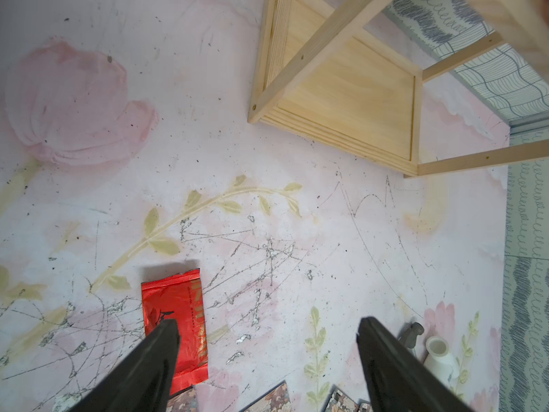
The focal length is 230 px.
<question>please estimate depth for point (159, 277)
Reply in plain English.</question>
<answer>Looking through the camera, point (159, 277) is about 23.0 cm away.</answer>
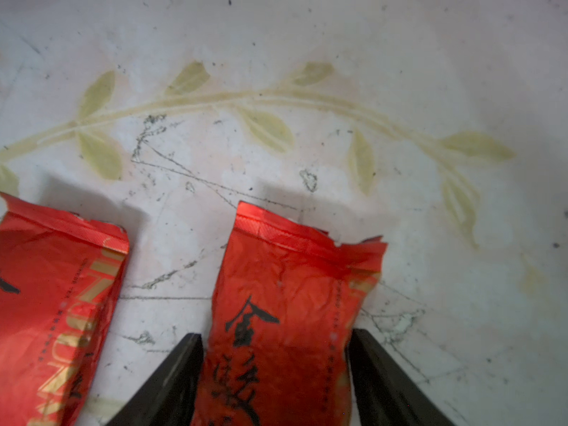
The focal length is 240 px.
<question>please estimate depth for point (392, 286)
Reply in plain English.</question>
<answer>Looking through the camera, point (392, 286) is about 10.1 cm away.</answer>
